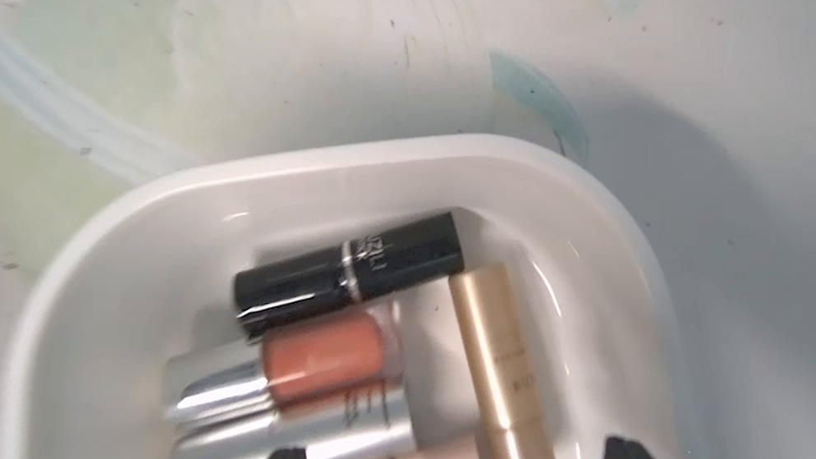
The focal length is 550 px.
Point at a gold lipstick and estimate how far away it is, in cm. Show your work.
Pixel: (502, 375)
Endpoints: (472, 384), (532, 370)
Size in the image = √((532 - 472)² + (384 - 370)²) = 62 px
Physical size ≈ 2.0 cm
Distance = focal length · physical size / size in the image = 550 · 2.0 / 62 = 17.7 cm
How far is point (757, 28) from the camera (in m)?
0.24
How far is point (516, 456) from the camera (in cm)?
18.2
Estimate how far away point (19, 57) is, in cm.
22.9
